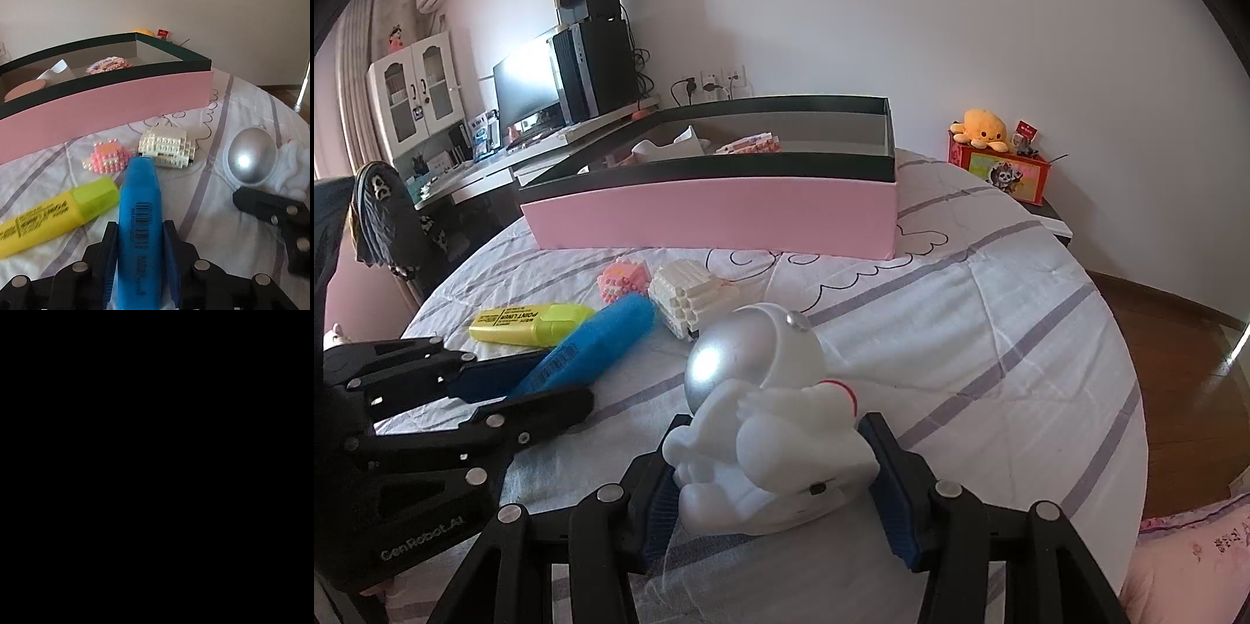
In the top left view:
**Who's closer to the camera, the pink brick toy seen at (107,156) or the yellow highlighter seen at (51,219)? Answer in a sentence.**
Of the pink brick toy seen at (107,156) and the yellow highlighter seen at (51,219), the lower depth value goes to the yellow highlighter.

**How much distance lies between the yellow highlighter seen at (51,219) and the pink box seen at (84,113), point to point? Answer in a sentence.**
From the yellow highlighter seen at (51,219) to the pink box seen at (84,113) it is 10.4 cm.

**How wide is the pink brick toy seen at (107,156) where the fingers would close on it? Answer in a sentence.**
The real-world width of the pink brick toy seen at (107,156) is close to 2.3 cm.

**Which one is deeper in the image, the pink box seen at (84,113) or the blue highlighter seen at (140,222)? Answer in a sentence.**
As for the blue highlighter seen at (140,222) and the pink box seen at (84,113), the farther away is the pink box.

**Camera-to-white brick toy seen at (168,148) range? Answer in a sentence.**
The depth at the white brick toy seen at (168,148) is 14.5 cm.

